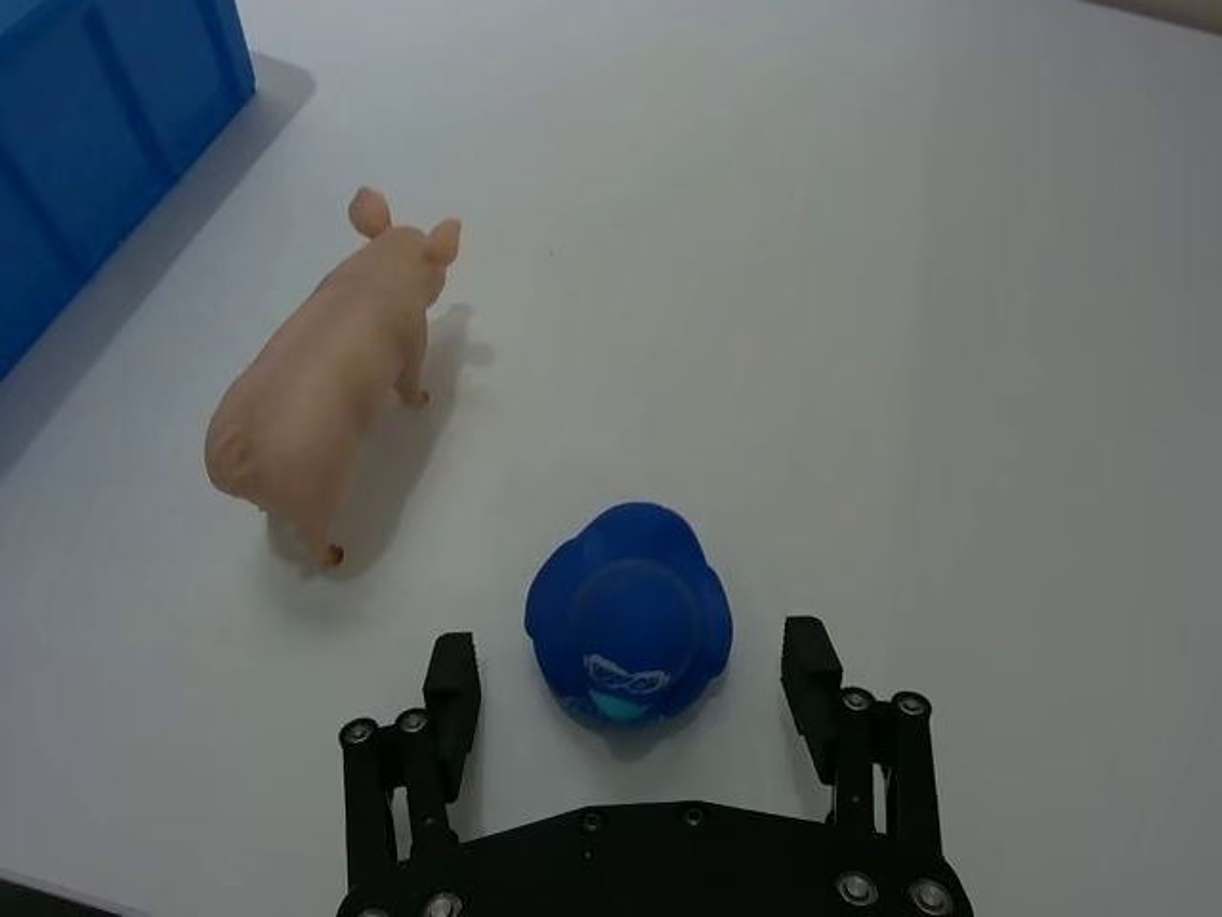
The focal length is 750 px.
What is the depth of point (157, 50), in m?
0.226
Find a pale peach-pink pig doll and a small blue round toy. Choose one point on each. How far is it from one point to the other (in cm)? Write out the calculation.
Pale peach-pink pig doll: at (323, 392), depth ≈ 16.2 cm
Small blue round toy: at (629, 612), depth ≈ 15.0 cm
Gap across the image ≈ 7.9 cm
Depth gap = 16.2 - 15.0 = 1.2 cm
Total distance = √(gap across the image² + depth gap²) = √(7.9² + 1.2²) = 8.0 cm
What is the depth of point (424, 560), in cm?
19.6
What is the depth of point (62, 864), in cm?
15.2
